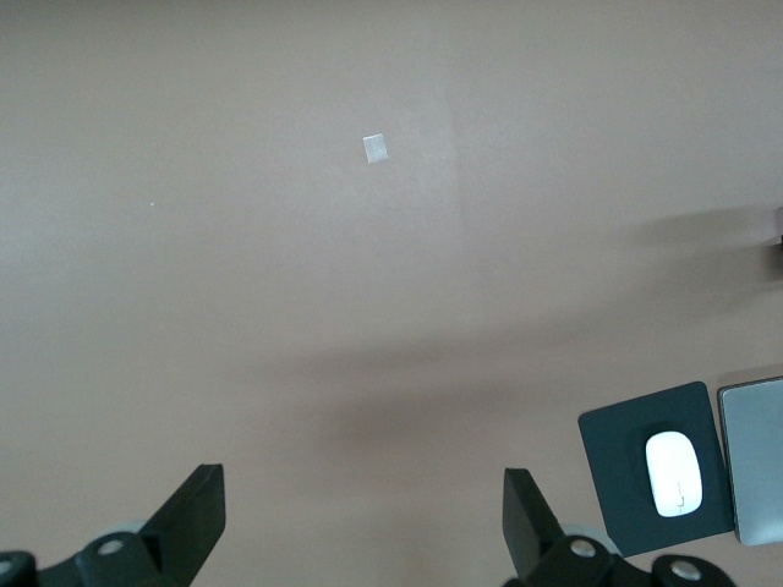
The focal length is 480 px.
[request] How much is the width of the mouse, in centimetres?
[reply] 5.8 centimetres
